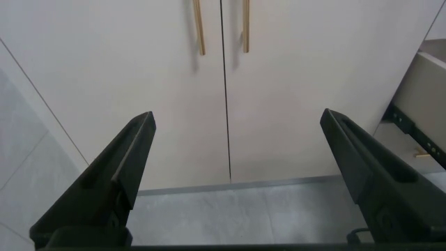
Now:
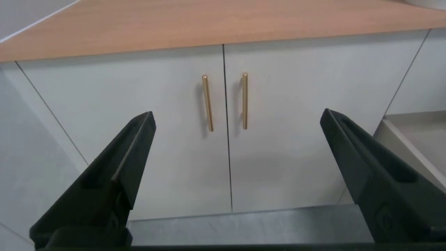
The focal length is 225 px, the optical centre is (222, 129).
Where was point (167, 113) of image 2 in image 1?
[146, 29]
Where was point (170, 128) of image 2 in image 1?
[151, 55]
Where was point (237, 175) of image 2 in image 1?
[237, 130]
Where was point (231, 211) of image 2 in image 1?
[229, 182]
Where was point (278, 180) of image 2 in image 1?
[285, 139]
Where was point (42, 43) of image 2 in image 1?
out of view
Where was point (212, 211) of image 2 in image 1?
[208, 181]
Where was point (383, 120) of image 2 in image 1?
[416, 54]
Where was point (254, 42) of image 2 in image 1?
out of view
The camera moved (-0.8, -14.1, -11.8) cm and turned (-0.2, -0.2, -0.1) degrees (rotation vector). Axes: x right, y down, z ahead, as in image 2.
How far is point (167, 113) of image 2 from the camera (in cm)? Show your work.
Match in image 1: (146, 29)
Lens distortion: small
Corrected for the turn = (146, 29) rotated by (0.2, 0.2, 0.1) degrees = (147, 28)
Disparity in y = 28 - 113 = -85 px
Pixels from centre = 28 - 129 = -101 px
Depth = (focal length * move down - pixels from centre * move ahead) / disparity = (225 * (-14.1) - (-101) * (-11.8)) / (-85) = (-3172.5 - 1191.8) / (-85) = -4364.3 / (-85) = 51.3 cm
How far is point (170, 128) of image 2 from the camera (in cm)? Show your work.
Match in image 1: (151, 55)
Lens distortion: small
Corrected for the turn = (151, 55) rotated by (0.2, 0.2, 0.1) degrees = (152, 54)
Disparity in y = 54 - 128 = -74 px
Pixels from centre = 54 - 129 = -75 px
Depth = (focal length * move down - pixels from centre * move ahead) / disparity = (225 * (-14.1) - (-75) * (-11.8)) / (-74) = (-3172.5 - 885) / (-74) = -4057.5 / (-74) = 54.8 cm
